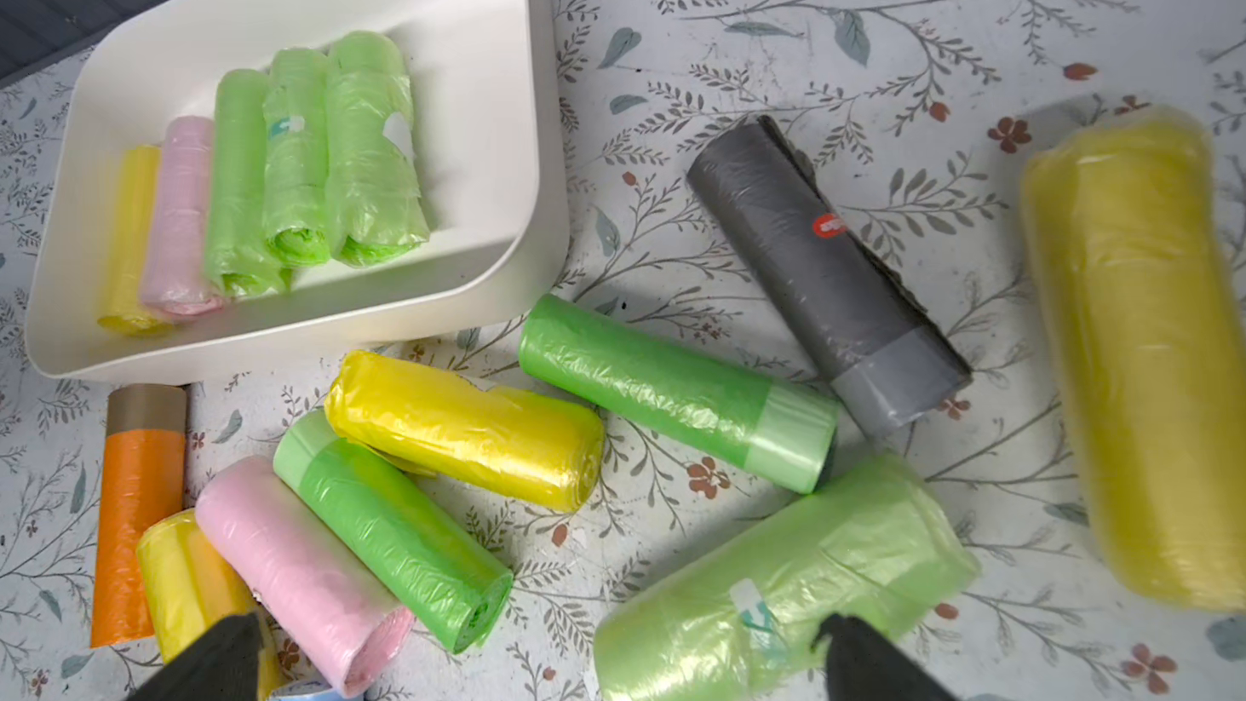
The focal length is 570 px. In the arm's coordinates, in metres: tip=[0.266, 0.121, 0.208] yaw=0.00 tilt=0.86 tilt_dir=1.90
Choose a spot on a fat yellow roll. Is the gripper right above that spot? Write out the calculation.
Fat yellow roll: pixel (1194, 516)
Spot straight below the gripper: (685, 588)
Gap right in the image ≈ 0.166 m
Gap up in the image ≈ 0.025 m
Image right, in the arm's axes = (cos(yaw), sin(yaw)) = (cos(0.00), sin(0.00)) = (1.000, 0.000)
Image up, in the arm's axes = (-sin(yaw), cos(yaw)) = (0.000, 1.000)
Move = gap right * image right + gap up * image up = 0.166 * (1.000, 0.000) + 0.025 * (0.000, 1.000) = (0.166, 0.025) m
Target = tip + move = (0.266, 0.121) + (0.166, 0.025) = (0.432, 0.146) m
Length of the move = sqrt(0.166^2 + 0.025^2) = 0.168 m
Lined up (within 0.02 m)? 0.168 >= 0.02, so no
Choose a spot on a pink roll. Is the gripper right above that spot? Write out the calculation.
Pink roll: pixel (325, 598)
Spot straight below the gripper: (685, 588)
Gap right in the image ≈ -0.174 m
Gap up in the image ≈ -0.009 m
Image right, in the arm's axes = (cos(yaw), sin(yaw)) = (cos(0.00), sin(0.00)) = (1.000, 0.000)
Image up, in the arm's axes = (-sin(yaw), cos(yaw)) = (0.000, 1.000)
Move = gap right * image right + gap up * image up = -0.174 * (1.000, 0.000) + (-0.009) * (0.000, 1.000) = (-0.174, -0.009) m
Target = tip + move = (0.266, 0.121) + (-0.174, -0.009) = (0.092, 0.112) m
Length of the move = sqrt((-0.174)^2 + (-0.009)^2) = 0.174 m
Lined up (within 0.02 m)? 0.174 >= 0.02, so no
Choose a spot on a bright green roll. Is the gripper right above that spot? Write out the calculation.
Bright green roll: pixel (858, 552)
Spot straight below the gripper: (685, 588)
Gap right in the image ≈ 0.066 m
Gap up in the image ≈ 0.013 m
Image right, in the arm's axes = (cos(yaw), sin(yaw)) = (cos(0.00), sin(0.00)) = (1.000, 0.000)
Image up, in the arm's axes = (-sin(yaw), cos(yaw)) = (0.000, 1.000)
Move = gap right * image right + gap up * image up = 0.066 * (1.000, 0.000) + 0.013 * (0.000, 1.000) = (0.066, 0.013) m
Target = tip + move = (0.266, 0.121) + (0.066, 0.013) = (0.332, 0.134) m
Length of the move = sqrt(0.066^2 + 0.013^2) = 0.067 m
Lined up (within 0.02 m)? 0.067 >= 0.02, so no
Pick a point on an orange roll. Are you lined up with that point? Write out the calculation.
Orange roll: pixel (143, 470)
Spot straight below the gripper: (685, 588)
Gap right in the image ≈ -0.336 m
Gap up in the image ≈ 0.054 m
Image right, in the arm's axes = (cos(yaw), sin(yaw)) = (cos(0.00), sin(0.00)) = (1.000, 0.000)
Image up, in the arm's axes = (-sin(yaw), cos(yaw)) = (0.000, 1.000)
Move = gap right * image right + gap up * image up = -0.336 * (1.000, 0.000) + 0.054 * (0.000, 1.000) = (-0.336, 0.054) m
Target = tip + move = (0.266, 0.121) + (-0.336, 0.054) = (-0.070, 0.175) m
Length of the move = sqrt((-0.336)^2 + 0.054^2) = 0.340 m
Lined up (within 0.02 m)? 0.340 >= 0.02, so no
